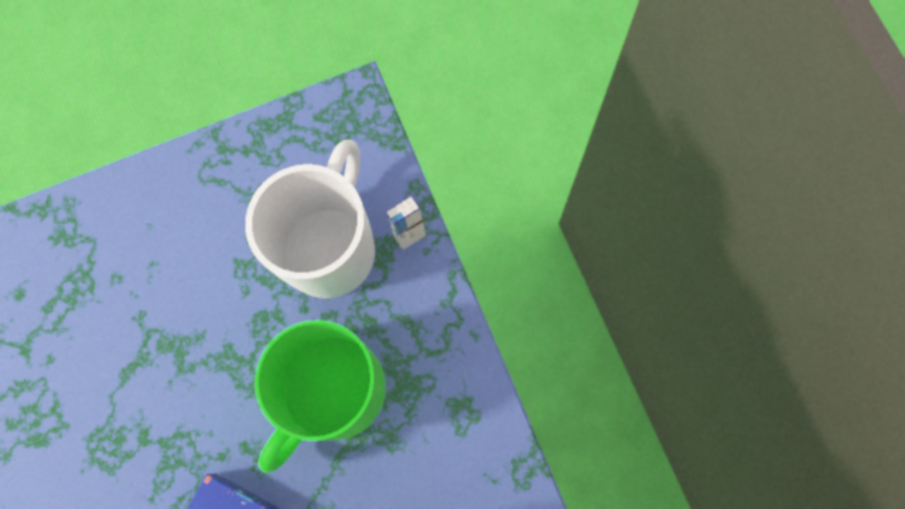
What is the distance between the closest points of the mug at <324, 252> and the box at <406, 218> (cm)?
1.4

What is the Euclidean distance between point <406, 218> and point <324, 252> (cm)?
9.3

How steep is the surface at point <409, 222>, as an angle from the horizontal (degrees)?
89

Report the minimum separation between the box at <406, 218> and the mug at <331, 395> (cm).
7.7

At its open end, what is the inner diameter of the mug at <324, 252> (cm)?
7.1

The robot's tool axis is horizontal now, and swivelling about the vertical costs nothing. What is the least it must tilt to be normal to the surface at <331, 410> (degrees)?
90

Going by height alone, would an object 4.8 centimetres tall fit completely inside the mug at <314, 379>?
Yes.

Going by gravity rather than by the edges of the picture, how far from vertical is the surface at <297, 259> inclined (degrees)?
90

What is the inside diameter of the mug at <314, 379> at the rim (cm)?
7.3

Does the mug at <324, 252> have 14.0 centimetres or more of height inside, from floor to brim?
No.

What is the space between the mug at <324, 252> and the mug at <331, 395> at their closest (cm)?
2.6

